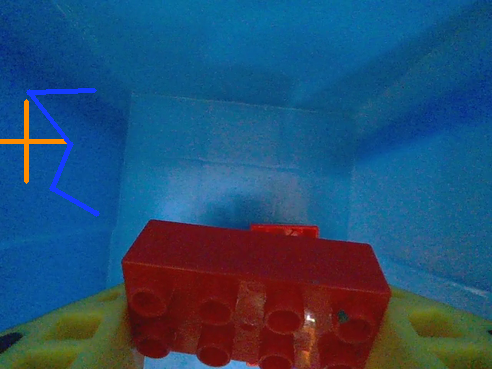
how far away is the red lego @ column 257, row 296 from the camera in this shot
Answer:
Around 7.2 centimetres
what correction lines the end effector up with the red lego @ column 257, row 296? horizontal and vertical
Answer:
Right 0.1 centimetres, up 1.7 centimetres
